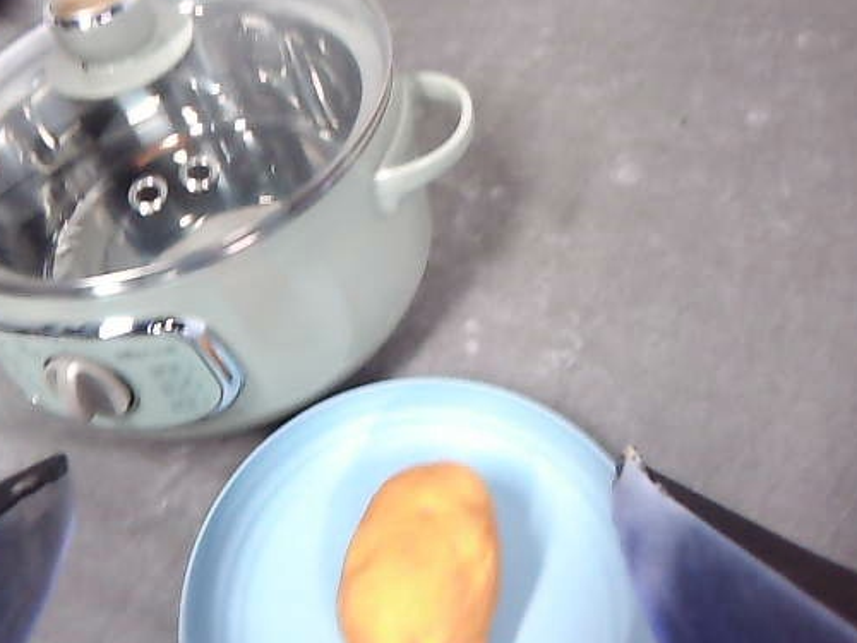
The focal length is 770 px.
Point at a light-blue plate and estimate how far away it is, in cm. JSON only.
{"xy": [247, 590], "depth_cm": 35.2}
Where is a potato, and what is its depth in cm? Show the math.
Position in the image: (422, 561)
Opposite edges: (344, 562), (496, 595)
Apparent span = √((496 - 344)² + (595 - 562)²) = 156 px
Real span ≈ 5.9 cm
Distance = focal length · real span / apparent span = 770 · 5.9 / 156 = 29.1 cm
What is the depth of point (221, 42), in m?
0.439
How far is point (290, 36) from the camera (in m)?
0.422
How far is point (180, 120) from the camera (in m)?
0.466
